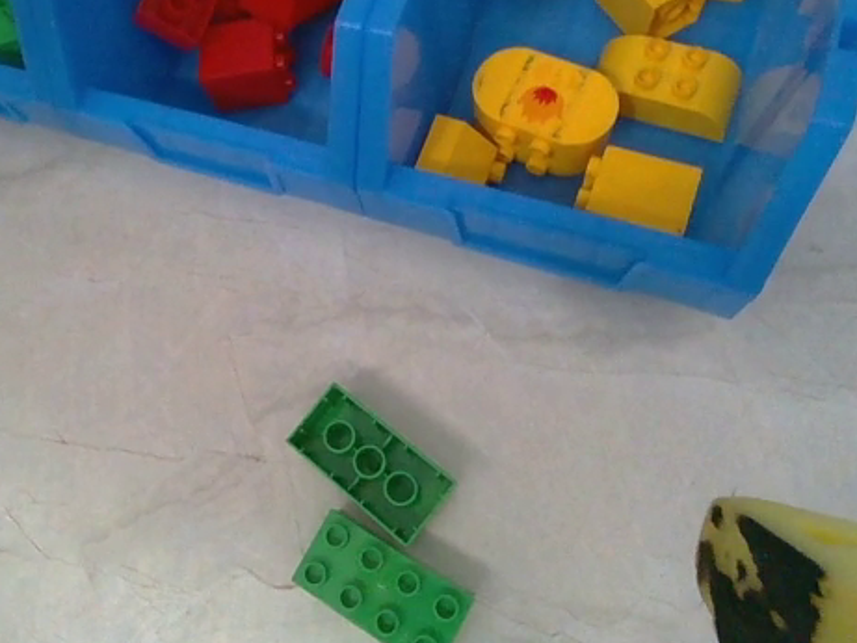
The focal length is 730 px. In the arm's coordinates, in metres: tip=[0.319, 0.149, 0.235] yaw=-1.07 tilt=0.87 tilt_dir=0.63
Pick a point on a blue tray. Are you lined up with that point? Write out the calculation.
Blue tray: at (203, 142)
Where the gripper would land if lowered vertically: (422, 560)
Error right in the picture: about -0.084 m
Error up in the picture: about 0.172 m
Picture right, in the arm's axes = (cos(yaw), sin(yaw)) = (cos(-1.07), sin(-1.07)) = (0.480, -0.877)
Picture up, in the arm's axes = (-sin(yaw), cos(yaw)) = (0.877, 0.480)
Move = error right * picture right + error up * picture up = -0.084 * (0.480, -0.877) + 0.172 * (0.877, 0.480) = (0.111, 0.156) m
Goal = tip + move = (0.319, 0.149) + (0.111, 0.156) = (0.430, 0.305) m
Distance to move = sqrt(0.111^2 + 0.156^2) = 0.191 m
Lined up (within 0.02 m)? 0.191 >= 0.02, so no
